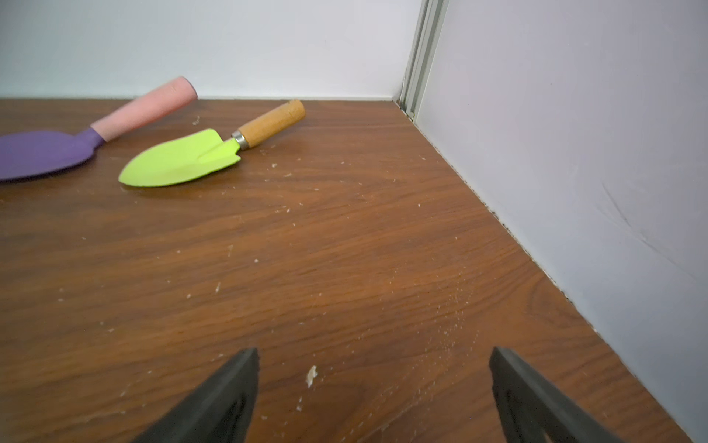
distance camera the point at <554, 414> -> 6.3 centimetres
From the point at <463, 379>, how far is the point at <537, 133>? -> 25.0 centimetres
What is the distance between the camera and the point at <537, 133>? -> 27.1 centimetres
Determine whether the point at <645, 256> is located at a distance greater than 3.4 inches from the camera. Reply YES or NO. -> YES
